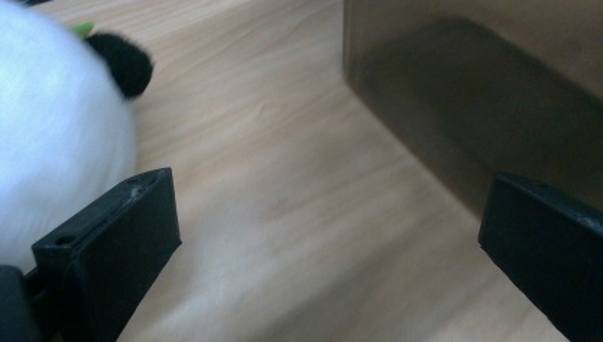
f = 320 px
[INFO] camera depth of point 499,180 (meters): 0.08
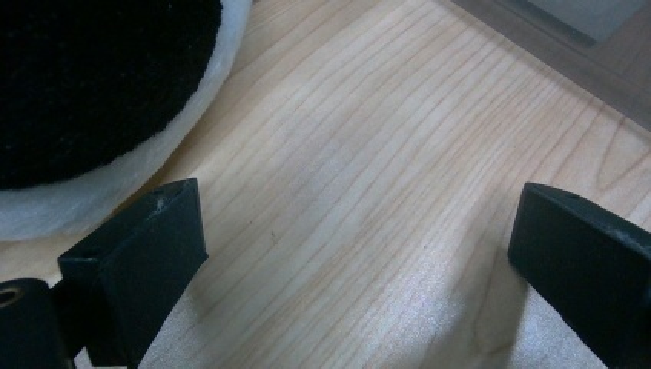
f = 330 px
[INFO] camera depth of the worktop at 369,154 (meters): 0.11
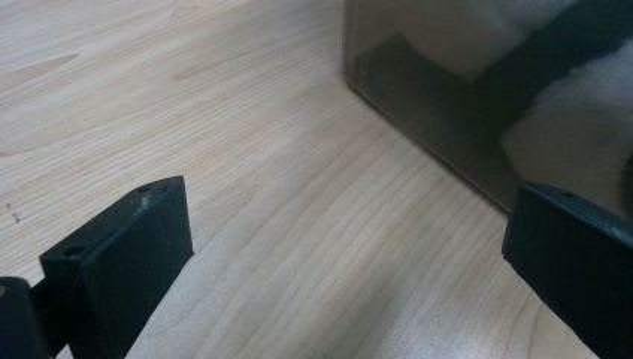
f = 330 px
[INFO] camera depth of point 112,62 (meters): 0.19
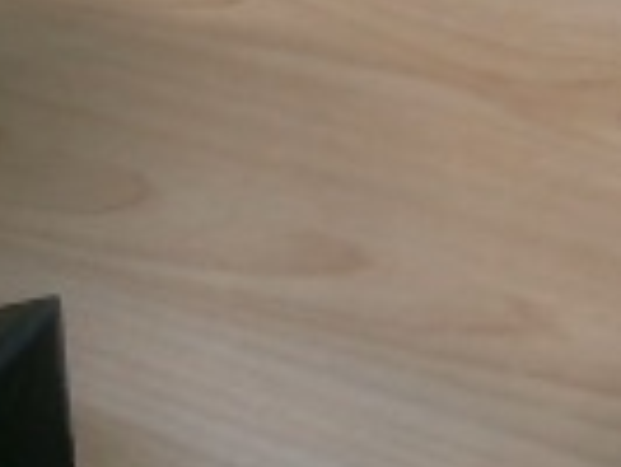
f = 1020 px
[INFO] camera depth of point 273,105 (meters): 0.23
